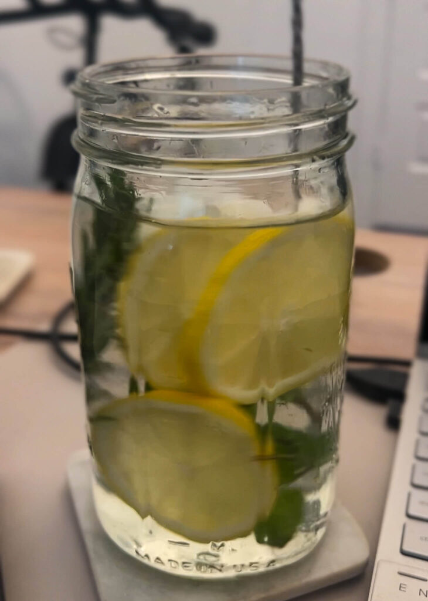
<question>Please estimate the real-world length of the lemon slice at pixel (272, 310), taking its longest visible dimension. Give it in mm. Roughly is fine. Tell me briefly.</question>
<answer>About 70 millimeters.</answer>
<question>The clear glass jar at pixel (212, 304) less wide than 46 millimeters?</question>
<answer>Nope</answer>
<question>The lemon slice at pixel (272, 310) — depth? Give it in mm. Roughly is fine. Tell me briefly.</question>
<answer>Close to 292 millimeters.</answer>
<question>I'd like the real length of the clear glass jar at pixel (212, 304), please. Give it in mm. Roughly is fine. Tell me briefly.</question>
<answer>Around 166 millimeters long.</answer>
